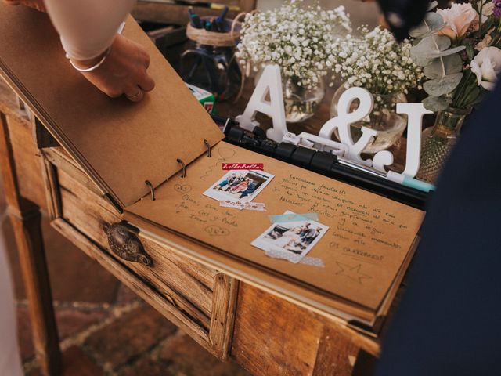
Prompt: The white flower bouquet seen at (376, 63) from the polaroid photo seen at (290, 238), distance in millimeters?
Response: 296 mm

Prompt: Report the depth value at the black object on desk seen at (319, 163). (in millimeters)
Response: 796 mm

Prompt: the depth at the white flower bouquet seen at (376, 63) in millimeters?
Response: 867 mm

